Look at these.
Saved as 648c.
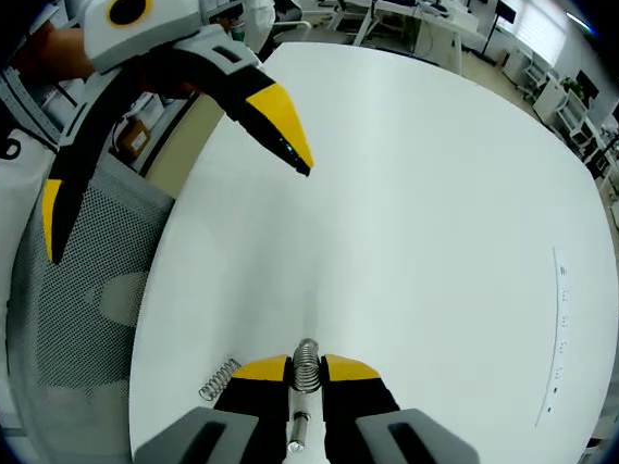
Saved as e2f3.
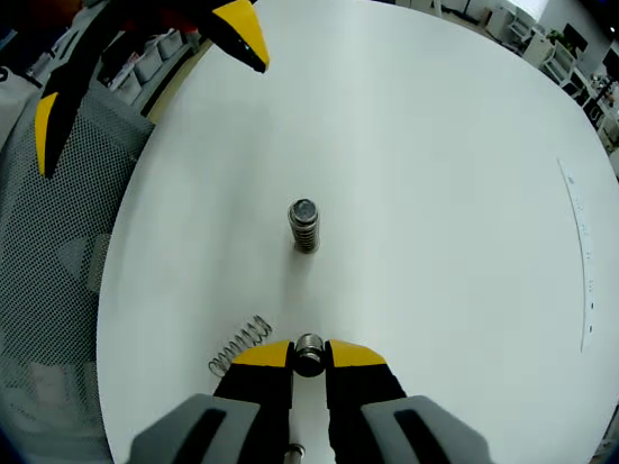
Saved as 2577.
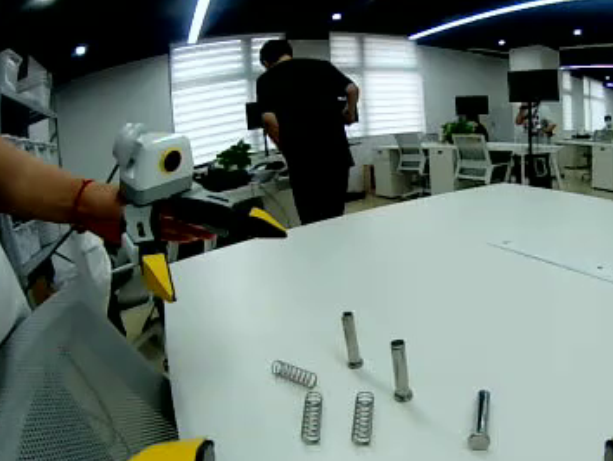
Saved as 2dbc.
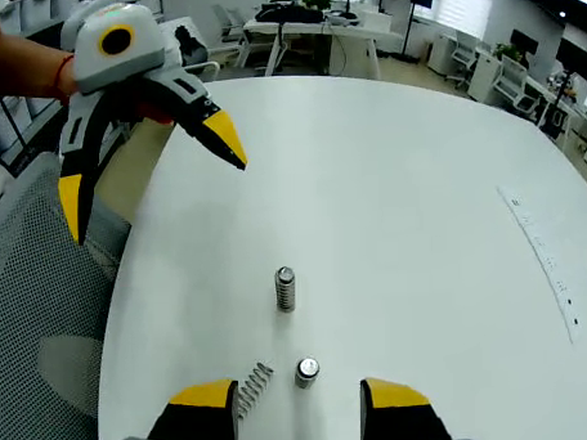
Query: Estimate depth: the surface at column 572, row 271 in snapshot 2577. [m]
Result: 0.449
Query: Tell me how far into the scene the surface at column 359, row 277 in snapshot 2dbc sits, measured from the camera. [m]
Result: 0.264
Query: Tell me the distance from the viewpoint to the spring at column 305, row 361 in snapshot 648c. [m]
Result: 0.101
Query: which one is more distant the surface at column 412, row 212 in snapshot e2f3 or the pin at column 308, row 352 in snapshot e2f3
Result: surface at column 412, row 212 in snapshot e2f3
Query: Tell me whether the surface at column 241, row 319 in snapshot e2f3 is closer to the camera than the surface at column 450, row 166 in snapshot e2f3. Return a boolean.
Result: True
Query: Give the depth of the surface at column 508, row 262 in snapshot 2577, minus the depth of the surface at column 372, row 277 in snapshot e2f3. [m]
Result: 0.370
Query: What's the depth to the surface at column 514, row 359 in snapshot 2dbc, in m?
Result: 0.191
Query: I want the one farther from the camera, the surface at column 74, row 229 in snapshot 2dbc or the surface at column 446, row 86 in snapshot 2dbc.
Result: surface at column 446, row 86 in snapshot 2dbc
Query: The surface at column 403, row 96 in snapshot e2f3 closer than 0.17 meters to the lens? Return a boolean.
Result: False
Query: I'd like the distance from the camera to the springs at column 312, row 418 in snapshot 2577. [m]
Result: 0.284
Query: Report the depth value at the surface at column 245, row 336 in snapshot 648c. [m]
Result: 0.191
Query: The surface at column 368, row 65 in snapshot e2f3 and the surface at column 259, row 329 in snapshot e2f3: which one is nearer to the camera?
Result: surface at column 259, row 329 in snapshot e2f3
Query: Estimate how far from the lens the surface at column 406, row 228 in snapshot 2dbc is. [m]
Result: 0.310
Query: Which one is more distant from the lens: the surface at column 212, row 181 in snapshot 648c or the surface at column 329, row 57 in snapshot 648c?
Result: surface at column 329, row 57 in snapshot 648c
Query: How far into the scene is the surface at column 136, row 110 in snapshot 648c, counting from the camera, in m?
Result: 0.988
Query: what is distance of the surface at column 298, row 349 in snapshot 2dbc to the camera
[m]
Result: 0.215
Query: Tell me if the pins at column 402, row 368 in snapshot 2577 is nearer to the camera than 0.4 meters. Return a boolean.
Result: True
